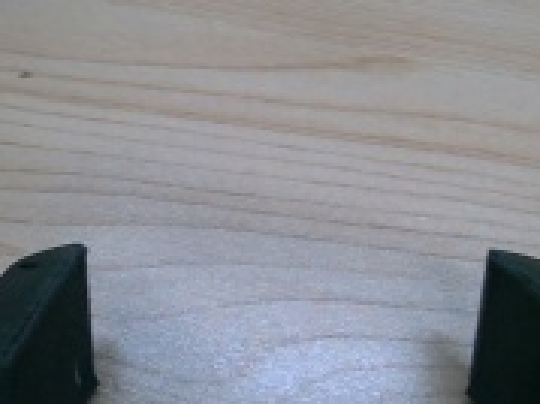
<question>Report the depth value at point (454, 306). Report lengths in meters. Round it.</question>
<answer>About 0.12 meters.</answer>
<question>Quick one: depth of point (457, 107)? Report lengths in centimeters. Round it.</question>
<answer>About 14 centimeters.</answer>
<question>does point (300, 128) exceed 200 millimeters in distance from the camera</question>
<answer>No.</answer>
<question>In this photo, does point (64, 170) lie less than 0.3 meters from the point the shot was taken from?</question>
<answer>Yes.</answer>
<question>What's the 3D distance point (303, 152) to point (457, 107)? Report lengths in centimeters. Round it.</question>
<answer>About 4 centimeters.</answer>
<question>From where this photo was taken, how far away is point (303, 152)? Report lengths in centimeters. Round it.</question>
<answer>About 14 centimeters.</answer>
